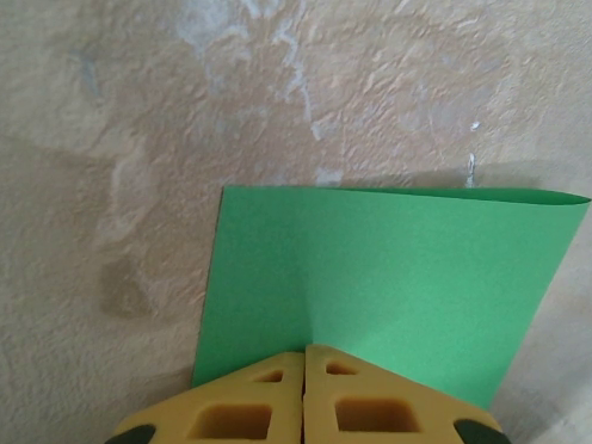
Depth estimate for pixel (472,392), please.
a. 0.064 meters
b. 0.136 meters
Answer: b
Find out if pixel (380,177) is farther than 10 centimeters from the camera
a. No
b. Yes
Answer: a
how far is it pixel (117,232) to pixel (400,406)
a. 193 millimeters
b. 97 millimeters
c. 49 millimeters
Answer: c
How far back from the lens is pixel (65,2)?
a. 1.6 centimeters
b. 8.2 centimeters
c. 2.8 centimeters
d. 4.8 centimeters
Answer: d
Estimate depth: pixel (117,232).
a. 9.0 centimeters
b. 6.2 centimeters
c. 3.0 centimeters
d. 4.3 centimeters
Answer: b
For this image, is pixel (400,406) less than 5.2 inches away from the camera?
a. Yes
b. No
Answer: a
